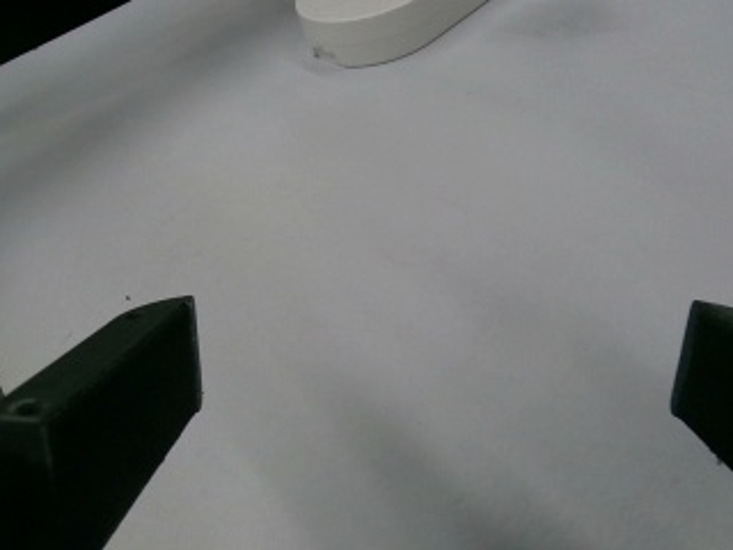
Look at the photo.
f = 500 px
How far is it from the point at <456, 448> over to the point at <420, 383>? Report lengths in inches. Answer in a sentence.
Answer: The straight-line distance between the point at <456, 448> and the point at <420, 383> is 1.0 inches.
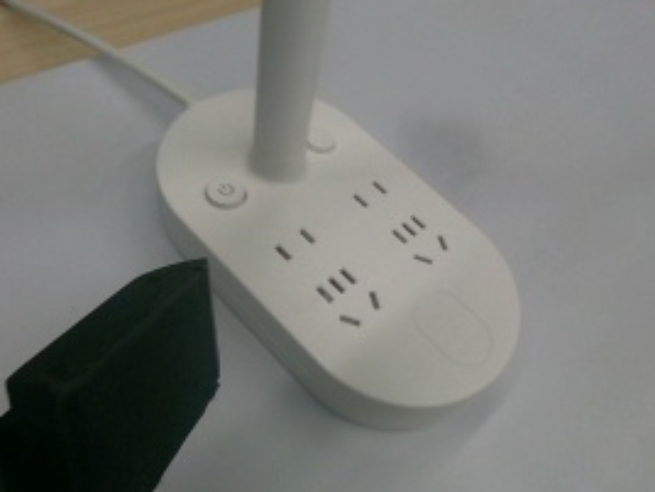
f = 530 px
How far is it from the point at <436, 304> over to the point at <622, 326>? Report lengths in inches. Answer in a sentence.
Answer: The straight-line distance between the point at <436, 304> and the point at <622, 326> is 4.7 inches.
